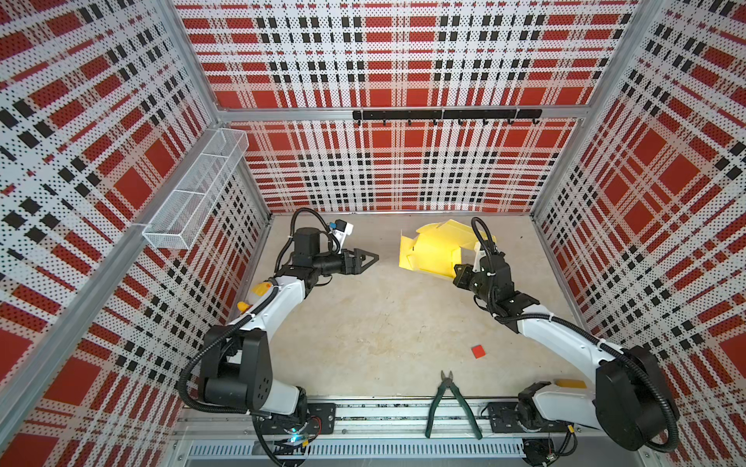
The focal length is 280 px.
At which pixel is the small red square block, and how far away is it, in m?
(478, 350), 0.868 m
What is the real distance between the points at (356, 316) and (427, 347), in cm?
24.9
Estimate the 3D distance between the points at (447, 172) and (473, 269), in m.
0.51
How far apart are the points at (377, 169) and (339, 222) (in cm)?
42.5
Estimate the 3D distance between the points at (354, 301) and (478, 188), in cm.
69.4
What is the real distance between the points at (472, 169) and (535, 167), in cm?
23.8
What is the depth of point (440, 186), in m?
1.20
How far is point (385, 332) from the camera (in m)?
0.91
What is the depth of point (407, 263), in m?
0.81
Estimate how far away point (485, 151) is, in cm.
105.5
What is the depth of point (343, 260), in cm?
73.9
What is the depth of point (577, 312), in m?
1.00
